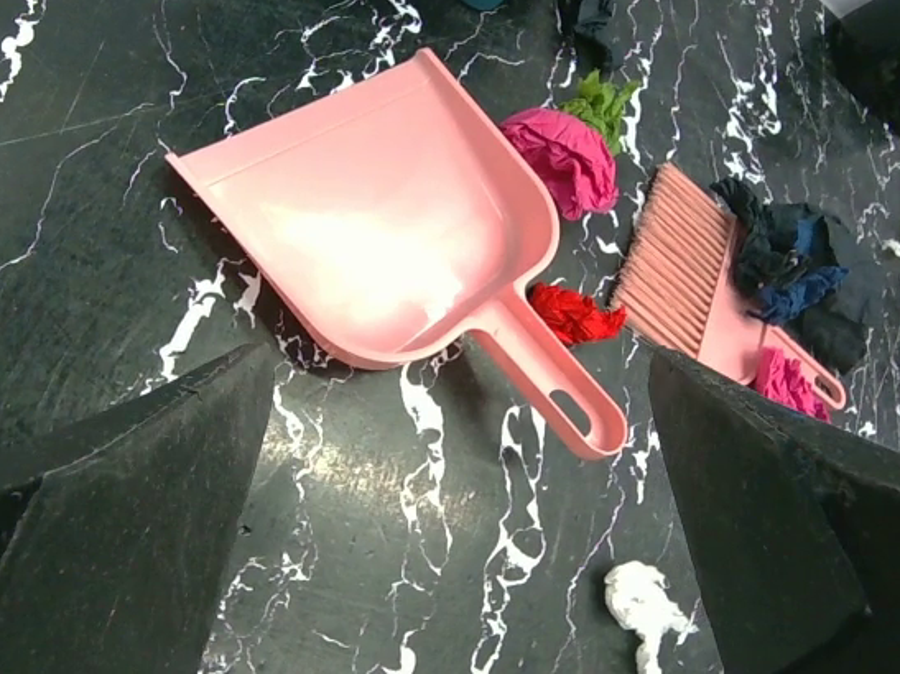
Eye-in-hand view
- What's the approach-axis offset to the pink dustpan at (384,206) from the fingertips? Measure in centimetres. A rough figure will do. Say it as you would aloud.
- fourteen centimetres
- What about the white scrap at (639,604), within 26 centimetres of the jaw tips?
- yes
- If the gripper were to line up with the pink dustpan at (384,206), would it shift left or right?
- left
